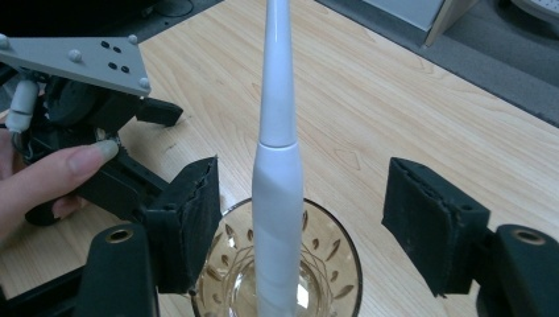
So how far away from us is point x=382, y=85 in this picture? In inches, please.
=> That's 13.1 inches.
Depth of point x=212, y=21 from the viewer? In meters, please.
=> Somewhere near 0.399 meters.
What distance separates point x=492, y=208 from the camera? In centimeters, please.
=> Around 25.2 centimeters.
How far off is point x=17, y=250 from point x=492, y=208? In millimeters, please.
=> Around 404 millimeters.
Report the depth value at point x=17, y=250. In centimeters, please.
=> I'd say 23.2 centimeters.
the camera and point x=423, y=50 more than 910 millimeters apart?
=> yes
